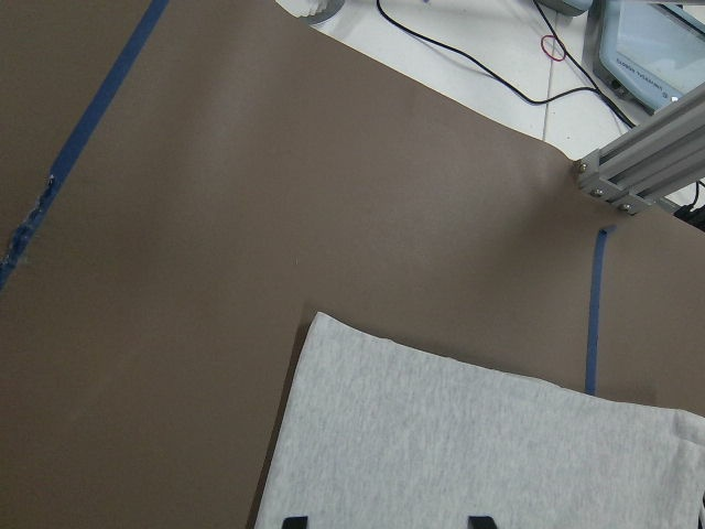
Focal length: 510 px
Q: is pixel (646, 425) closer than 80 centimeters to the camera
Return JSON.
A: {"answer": true}
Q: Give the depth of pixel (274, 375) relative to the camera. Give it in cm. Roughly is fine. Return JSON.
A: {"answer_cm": 31}
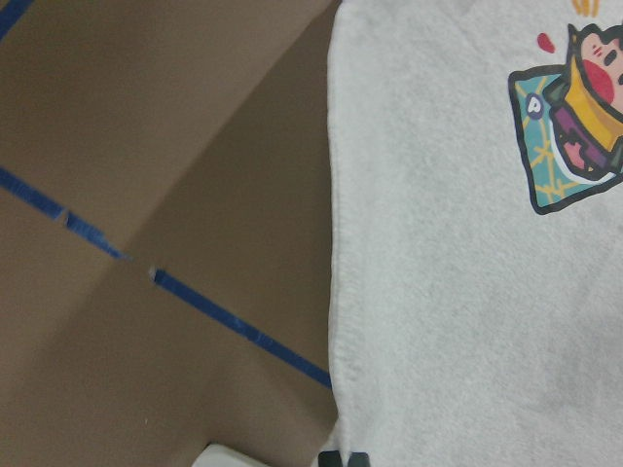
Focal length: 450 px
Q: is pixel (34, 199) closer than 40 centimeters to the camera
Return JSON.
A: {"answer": true}
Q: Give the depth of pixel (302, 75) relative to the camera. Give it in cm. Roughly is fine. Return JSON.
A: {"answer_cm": 34}
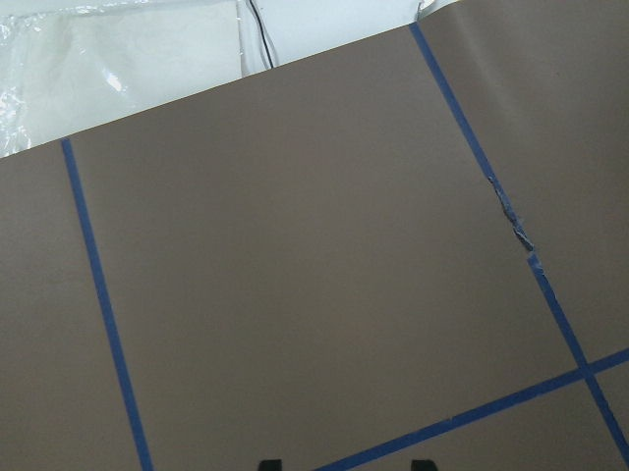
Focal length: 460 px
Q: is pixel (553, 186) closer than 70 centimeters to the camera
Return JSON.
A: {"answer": true}
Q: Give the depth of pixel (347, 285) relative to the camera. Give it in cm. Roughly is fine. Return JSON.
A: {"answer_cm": 44}
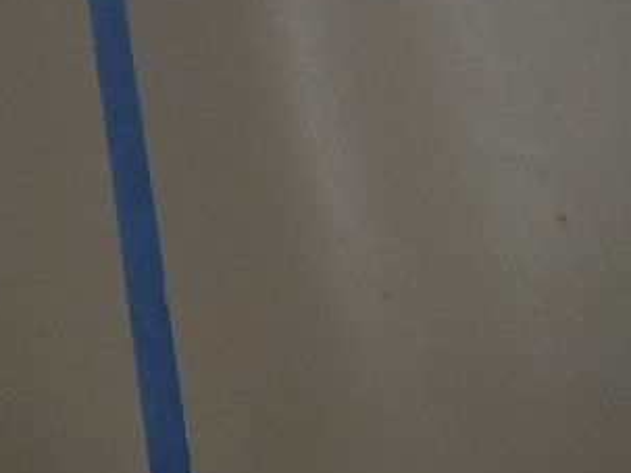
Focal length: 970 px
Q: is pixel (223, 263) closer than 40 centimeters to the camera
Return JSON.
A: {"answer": true}
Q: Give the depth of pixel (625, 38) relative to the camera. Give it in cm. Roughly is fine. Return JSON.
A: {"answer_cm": 32}
